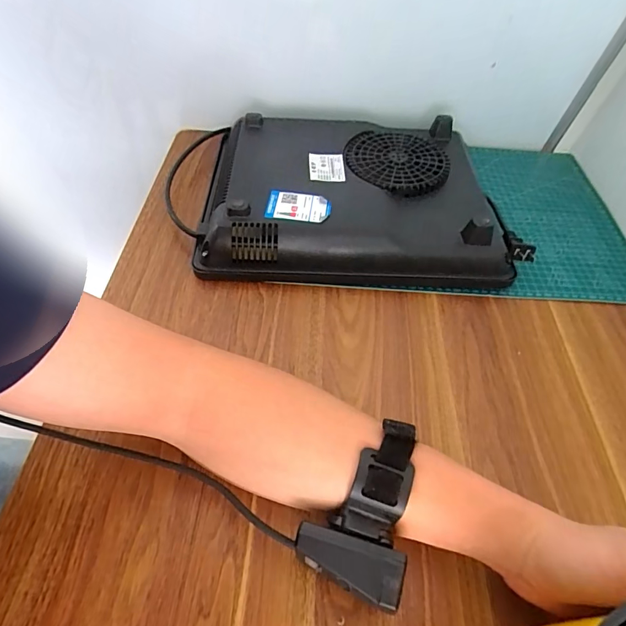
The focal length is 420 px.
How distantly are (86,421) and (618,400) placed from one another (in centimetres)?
44.4

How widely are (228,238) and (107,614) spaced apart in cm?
32.7

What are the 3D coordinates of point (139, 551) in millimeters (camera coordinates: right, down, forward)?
(-119, 164, 291)

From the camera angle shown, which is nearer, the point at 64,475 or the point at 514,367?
the point at 64,475

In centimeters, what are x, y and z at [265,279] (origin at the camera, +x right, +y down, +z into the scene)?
(-5.0, -3.5, 44.2)

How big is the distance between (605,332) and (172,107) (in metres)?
1.109

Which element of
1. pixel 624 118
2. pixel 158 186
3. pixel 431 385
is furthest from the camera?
pixel 624 118

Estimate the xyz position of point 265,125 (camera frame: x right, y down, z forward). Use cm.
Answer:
(-6.3, -24.9, 56.2)

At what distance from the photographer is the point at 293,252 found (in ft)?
1.493

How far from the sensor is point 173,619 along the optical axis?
27.0 cm

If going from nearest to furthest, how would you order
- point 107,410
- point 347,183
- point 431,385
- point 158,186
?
point 107,410
point 431,385
point 347,183
point 158,186

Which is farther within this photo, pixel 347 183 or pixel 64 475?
pixel 347 183

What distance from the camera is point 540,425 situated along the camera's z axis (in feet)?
1.217

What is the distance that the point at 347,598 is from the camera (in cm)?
28.3

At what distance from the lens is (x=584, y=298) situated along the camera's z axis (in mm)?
470

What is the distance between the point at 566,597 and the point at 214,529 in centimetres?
22.3

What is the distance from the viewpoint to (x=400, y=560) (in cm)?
25.7

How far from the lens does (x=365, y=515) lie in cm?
27.5

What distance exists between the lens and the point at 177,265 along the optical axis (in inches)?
18.21

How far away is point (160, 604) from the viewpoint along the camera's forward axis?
0.274m

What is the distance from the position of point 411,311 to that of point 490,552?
233mm

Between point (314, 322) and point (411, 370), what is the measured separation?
0.104 m

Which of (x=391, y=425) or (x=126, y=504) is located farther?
(x=126, y=504)
